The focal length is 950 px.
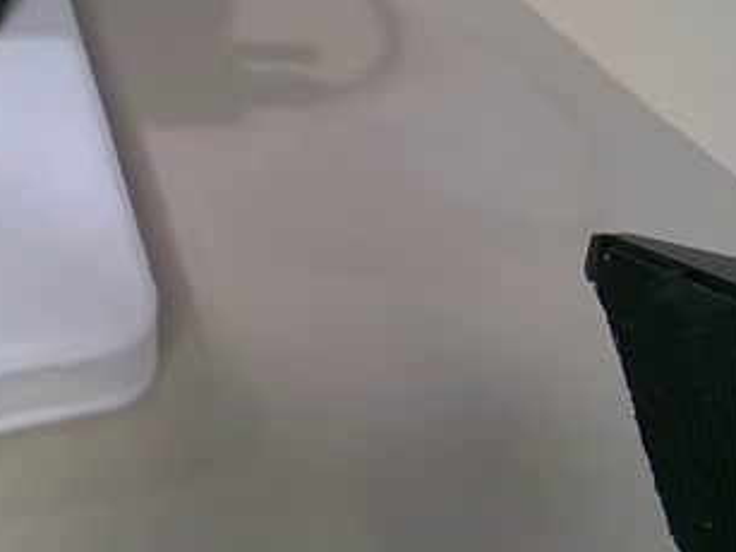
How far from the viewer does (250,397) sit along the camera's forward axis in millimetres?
229

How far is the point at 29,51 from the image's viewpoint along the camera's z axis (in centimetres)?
27.3

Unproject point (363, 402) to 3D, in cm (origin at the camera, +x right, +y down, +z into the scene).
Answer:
(-0.2, 2.9, 22.9)

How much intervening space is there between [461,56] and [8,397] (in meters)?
0.22

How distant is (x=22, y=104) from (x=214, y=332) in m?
0.09

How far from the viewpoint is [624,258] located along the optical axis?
4.01 inches

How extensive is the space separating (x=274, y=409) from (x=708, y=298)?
0.15 metres

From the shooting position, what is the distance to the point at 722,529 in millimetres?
85

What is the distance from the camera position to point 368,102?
32.3 cm

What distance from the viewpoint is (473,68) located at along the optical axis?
0.35m

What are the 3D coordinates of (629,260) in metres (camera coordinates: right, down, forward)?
(0.026, -0.002, 0.101)

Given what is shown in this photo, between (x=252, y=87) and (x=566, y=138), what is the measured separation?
106 millimetres

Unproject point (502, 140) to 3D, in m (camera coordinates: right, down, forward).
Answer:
(0.043, -0.045, 0.319)

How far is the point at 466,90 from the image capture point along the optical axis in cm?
33.7

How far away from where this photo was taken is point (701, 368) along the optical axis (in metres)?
0.09

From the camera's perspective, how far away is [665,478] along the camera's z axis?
0.09 metres
